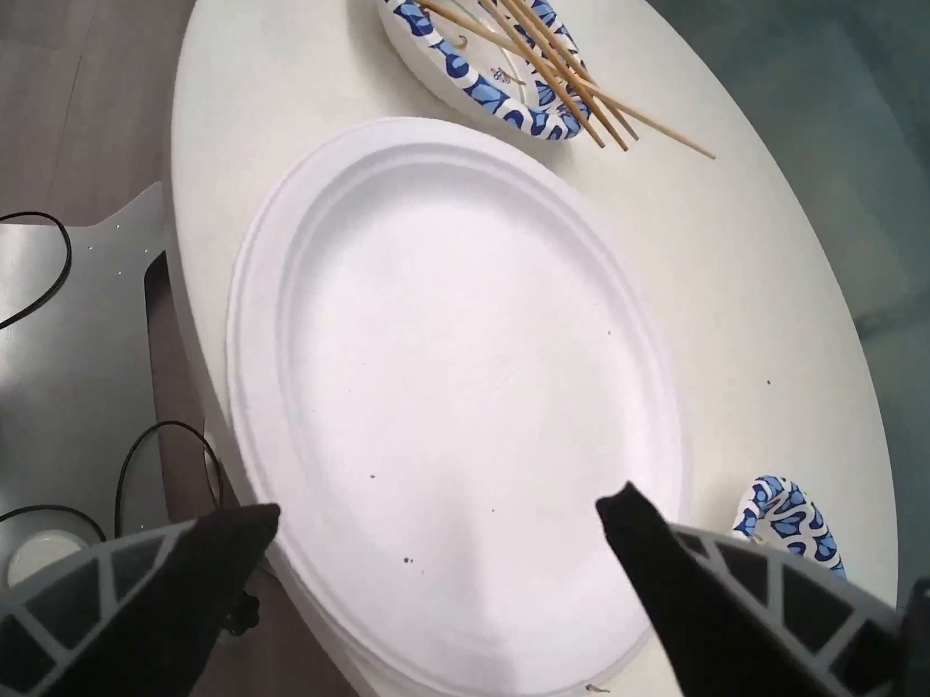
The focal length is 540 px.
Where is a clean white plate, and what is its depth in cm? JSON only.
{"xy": [449, 365], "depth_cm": 23.9}
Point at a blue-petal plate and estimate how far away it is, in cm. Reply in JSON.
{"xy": [469, 71], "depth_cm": 26.6}
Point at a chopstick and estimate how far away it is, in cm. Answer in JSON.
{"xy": [464, 21], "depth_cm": 33.6}
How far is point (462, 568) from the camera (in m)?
0.209
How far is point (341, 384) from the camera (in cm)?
20.6
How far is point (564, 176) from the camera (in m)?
0.376
